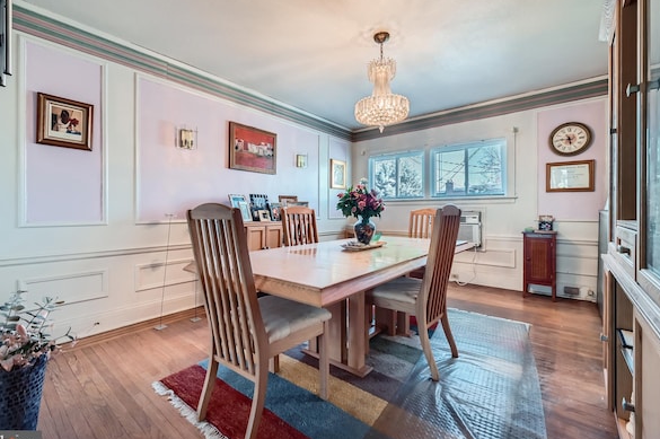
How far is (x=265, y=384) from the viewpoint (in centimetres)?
128

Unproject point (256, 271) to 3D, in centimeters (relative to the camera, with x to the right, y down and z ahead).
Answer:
(-36, 25, 141)

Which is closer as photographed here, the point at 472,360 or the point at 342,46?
the point at 472,360

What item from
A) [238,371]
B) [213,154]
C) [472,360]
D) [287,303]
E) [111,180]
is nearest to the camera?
[238,371]

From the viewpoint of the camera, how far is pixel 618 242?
132cm

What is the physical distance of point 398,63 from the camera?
2944 millimetres

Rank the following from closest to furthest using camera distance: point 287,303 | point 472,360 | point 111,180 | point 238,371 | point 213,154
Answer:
point 238,371 < point 287,303 < point 472,360 < point 111,180 < point 213,154

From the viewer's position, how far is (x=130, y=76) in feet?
8.49

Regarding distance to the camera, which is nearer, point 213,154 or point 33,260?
point 33,260

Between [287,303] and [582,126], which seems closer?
[287,303]

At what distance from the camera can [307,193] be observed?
4516mm

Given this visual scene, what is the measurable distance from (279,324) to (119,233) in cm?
202

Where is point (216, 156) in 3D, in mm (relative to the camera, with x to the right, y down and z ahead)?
(-1302, -719, 3272)

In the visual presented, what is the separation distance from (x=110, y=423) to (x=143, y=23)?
2745mm

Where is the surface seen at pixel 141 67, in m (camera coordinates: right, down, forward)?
(-1.76, -1.42, 2.65)

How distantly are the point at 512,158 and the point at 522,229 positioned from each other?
37.1 inches

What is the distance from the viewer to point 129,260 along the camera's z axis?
2.61 m

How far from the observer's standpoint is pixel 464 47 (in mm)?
2647

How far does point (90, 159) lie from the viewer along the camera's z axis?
93.3 inches

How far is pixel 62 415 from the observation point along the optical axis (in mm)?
1484

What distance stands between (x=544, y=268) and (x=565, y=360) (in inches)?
67.9

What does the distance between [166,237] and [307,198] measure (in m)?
2.15

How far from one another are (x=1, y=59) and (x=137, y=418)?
5.85ft
